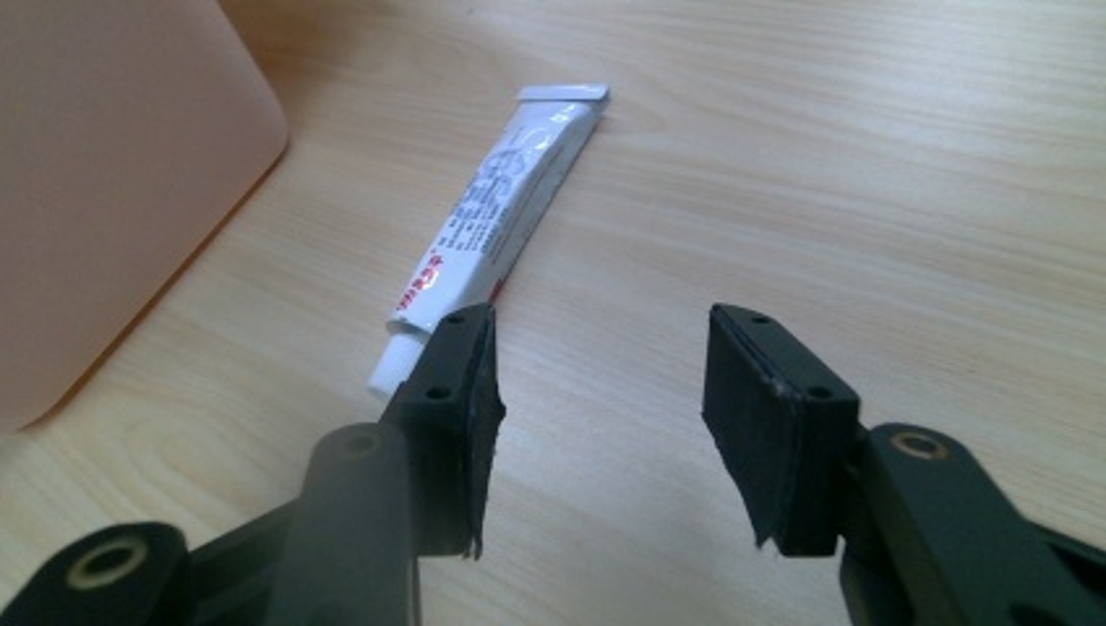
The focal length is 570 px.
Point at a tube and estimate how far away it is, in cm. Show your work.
Position in the image: (504, 223)
Edge pixels: (450, 214), (517, 254)
Span in the image = √((517 − 450)² + (254 − 214)²) = 78 px
True span ≈ 2.4 cm
Distance from the camera = focal length × true span / span in the image = 570 × 2.4 / 78 = 17.5 cm
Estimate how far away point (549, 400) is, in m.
0.158
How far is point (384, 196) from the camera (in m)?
0.203
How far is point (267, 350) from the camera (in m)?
0.177
